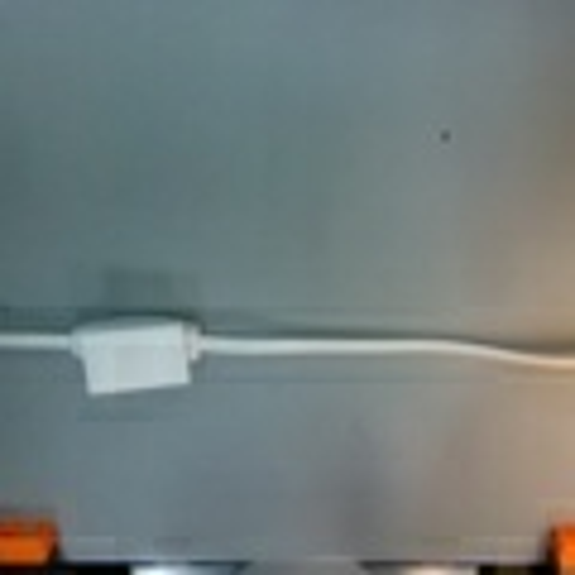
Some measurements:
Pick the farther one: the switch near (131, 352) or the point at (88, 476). point at (88, 476)
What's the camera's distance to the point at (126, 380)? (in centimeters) 32.5
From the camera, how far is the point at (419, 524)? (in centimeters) 38.0
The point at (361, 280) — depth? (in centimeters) 33.4
